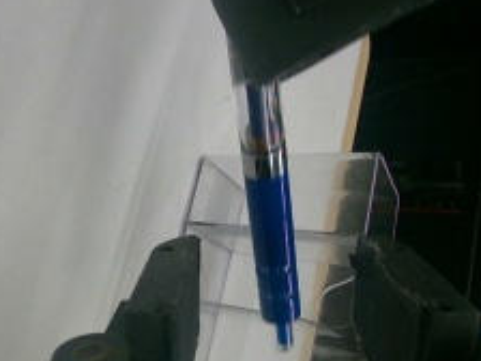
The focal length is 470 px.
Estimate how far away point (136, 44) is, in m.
0.21
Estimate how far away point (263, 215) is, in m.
0.12
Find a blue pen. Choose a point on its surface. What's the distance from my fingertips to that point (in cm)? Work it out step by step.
Where the fingertips would meet: pixel (271, 282), depth ~ 11.2 cm
Blue pen: pixel (263, 145), depth ~ 11.2 cm
Ahead = object depth - fingertip depth = 11.2 - 11.2 = 0.0 cm
Right of the fingertips ~ -0.2 cm
Down from the fingertips ~ -3.3 cm
Straight-line distance = sqrt(ahead**2 + right**2 + down**2) = sqrt(0.0**2 + (-0.2)**2 + (-3.3)**2) = 3.3 cm
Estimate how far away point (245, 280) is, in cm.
22.4
